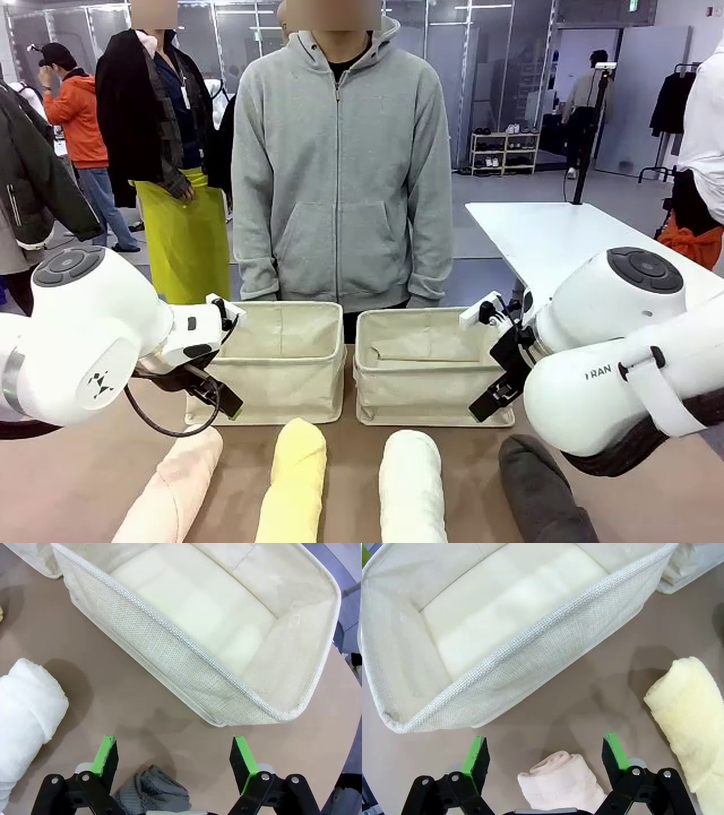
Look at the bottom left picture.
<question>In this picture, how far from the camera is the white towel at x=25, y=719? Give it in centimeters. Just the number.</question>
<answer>14.9</answer>
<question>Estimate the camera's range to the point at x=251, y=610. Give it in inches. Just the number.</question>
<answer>11.1</answer>
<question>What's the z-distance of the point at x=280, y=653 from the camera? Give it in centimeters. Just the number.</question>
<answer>21.7</answer>
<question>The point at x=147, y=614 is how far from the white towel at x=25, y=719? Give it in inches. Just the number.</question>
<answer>5.8</answer>
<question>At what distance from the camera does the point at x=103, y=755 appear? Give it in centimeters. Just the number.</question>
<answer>10.8</answer>
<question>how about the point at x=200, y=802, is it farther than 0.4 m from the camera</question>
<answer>no</answer>
